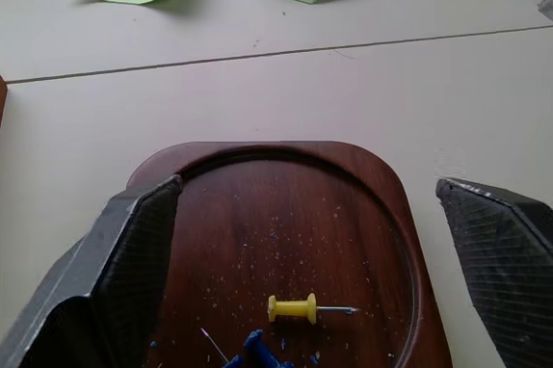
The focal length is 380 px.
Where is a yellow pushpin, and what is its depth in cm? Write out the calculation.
Location: (294, 306)
Opposite edges: (268, 306), (356, 312)
Apparent size = sqrt((356 - 268)^2 + (312 - 306)^2) = 88 px
True size ≈ 2.7 cm
Distance from the camera = focal length * true size / apparent size = 380 * 2.7 / 88 = 11.7 cm
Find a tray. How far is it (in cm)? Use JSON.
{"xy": [381, 183], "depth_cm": 13.5}
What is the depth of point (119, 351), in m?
0.063
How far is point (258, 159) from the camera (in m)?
0.142
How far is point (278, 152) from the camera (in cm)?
14.3
